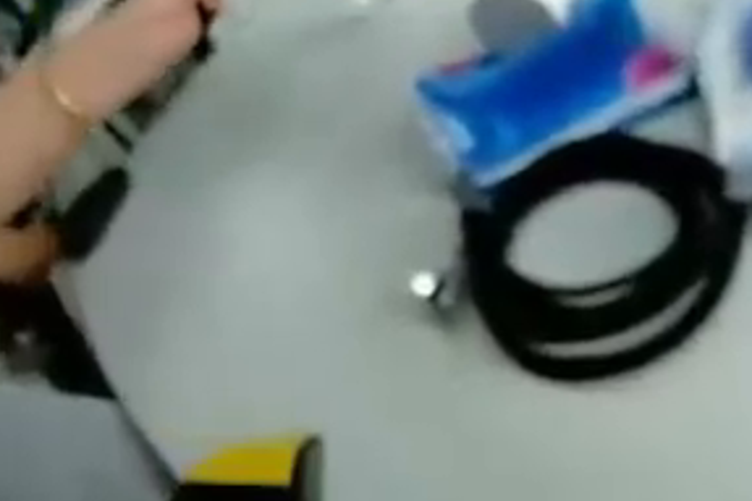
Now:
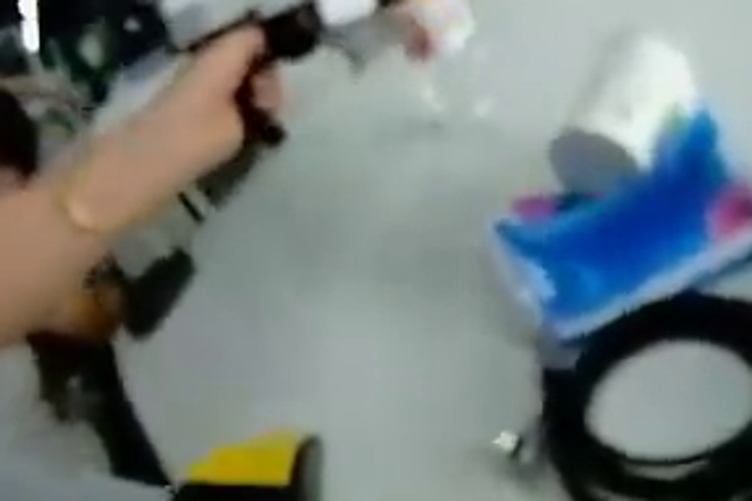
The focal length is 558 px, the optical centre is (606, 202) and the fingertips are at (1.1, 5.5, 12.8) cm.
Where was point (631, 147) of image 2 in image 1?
[548, 2]
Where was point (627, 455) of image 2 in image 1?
[545, 287]
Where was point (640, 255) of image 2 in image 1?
[557, 105]
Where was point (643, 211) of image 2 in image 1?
[559, 63]
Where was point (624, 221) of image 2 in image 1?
[541, 74]
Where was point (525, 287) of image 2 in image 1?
[443, 137]
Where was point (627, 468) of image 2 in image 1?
[545, 299]
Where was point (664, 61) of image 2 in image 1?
out of view
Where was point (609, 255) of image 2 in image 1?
[526, 106]
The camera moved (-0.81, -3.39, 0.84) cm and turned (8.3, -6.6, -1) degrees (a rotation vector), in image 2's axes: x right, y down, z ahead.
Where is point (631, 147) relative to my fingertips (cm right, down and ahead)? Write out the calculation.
Match in image 1: (548, 2)
Lens distortion: too large to triangulate
Depth: about 26.2 cm
Right of the camera = (x - centre x) * depth / focal length = (631 - 606) * 26.2 / 558 = 1.2 cm
Down from the camera = (y - centre y) * depth / focal length = (147 - 202) * 26.2 / 558 = -2.6 cm
From the fingertips = (right, down, depth) - fingertips = (1.2, -2.6, 26.2) - (1.1, 5.5, 12.8) = (0.1, -8.1, 13.4) cm
If I closed now, would that point be between the fingertips? no
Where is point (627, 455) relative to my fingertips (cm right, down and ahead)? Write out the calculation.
Match in image 1: (545, 287)
Lens distortion: too large to triangulate
Depth: about 19.3 cm
Right of the camera: about 0.8 cm
Down from the camera: about 9.4 cm
From the fingertips = (right, down, depth) - fingertips = (0.8, 9.4, 19.3) - (1.1, 5.5, 12.8) = (-0.3, 3.9, 6.5) cm
If I closed now, would that point be between the fingertips? no
